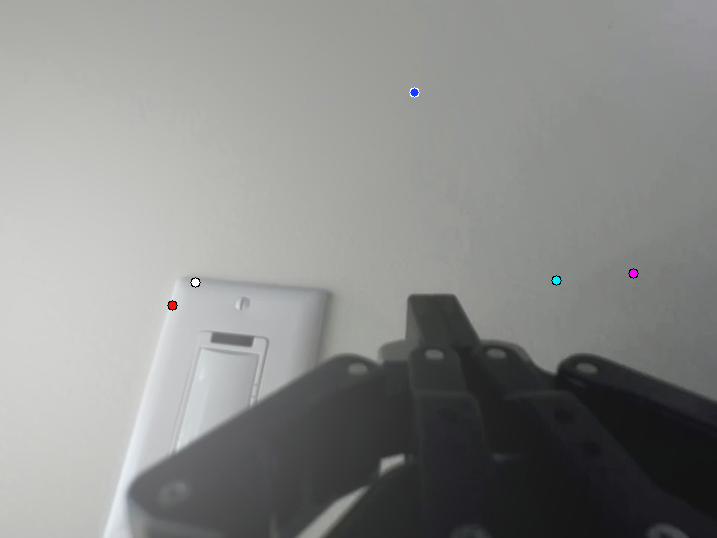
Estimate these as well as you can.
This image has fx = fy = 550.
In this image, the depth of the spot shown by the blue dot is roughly 29.8 centimeters.
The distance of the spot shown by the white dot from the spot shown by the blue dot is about 15.4 centimeters.
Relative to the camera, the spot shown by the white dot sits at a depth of 26.4 centimeters.
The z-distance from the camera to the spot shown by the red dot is 26.0 centimeters.
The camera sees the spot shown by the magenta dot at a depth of 24.6 centimeters.
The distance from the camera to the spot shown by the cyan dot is 24.8 centimeters.
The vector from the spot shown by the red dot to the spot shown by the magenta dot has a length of 21.1 centimeters.
